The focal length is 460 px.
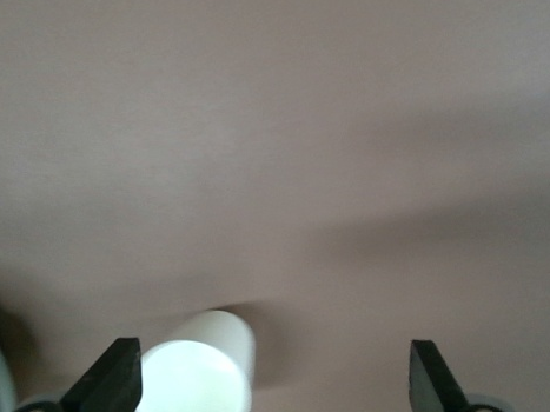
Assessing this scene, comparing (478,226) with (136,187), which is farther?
(136,187)

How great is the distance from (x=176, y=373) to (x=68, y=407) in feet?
0.644

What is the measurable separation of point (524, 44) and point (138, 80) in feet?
0.980

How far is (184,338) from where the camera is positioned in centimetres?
30.6

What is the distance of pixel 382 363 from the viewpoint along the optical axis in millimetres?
375

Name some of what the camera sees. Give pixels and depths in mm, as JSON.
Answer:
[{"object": "white cup", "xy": [200, 392], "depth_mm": 306}]

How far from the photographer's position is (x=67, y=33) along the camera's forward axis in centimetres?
36.6

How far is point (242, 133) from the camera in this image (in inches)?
14.23

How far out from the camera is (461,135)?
1.120 ft

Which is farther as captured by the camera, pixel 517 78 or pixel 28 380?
pixel 28 380

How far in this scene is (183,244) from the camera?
1.249ft

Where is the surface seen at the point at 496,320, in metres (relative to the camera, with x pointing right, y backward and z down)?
(0.179, -0.359, 0.093)

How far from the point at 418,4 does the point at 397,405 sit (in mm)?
322

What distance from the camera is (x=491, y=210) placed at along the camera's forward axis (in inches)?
13.64

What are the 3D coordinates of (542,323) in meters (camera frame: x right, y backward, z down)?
(0.215, -0.354, 0.094)

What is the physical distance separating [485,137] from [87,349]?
0.373 metres

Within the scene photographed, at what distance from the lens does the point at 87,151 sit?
37.9 centimetres

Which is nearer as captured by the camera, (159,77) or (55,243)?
(159,77)
